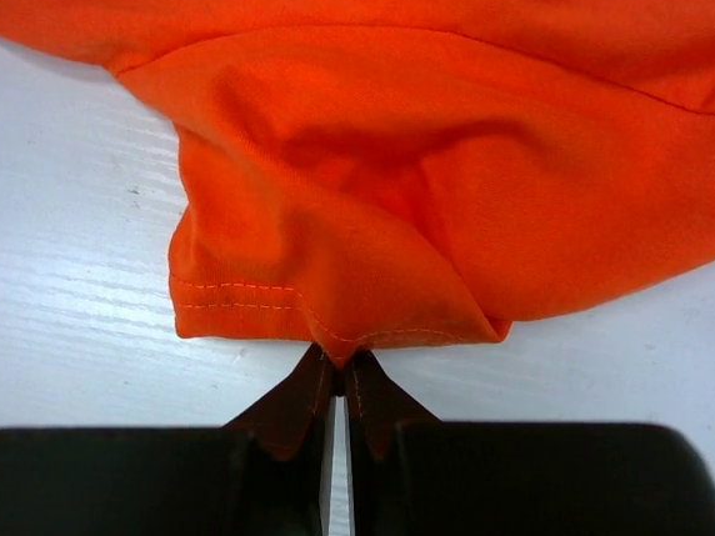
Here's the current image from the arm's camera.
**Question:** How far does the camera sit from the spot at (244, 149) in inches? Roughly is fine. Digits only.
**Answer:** 5

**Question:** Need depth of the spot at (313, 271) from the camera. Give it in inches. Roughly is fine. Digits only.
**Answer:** 5

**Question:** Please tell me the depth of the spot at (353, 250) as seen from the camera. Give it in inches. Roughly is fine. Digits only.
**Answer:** 5

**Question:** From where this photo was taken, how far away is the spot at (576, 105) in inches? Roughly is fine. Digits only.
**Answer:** 5

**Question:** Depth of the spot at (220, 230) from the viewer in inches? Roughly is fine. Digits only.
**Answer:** 5

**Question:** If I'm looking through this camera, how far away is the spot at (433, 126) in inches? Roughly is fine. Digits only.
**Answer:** 5

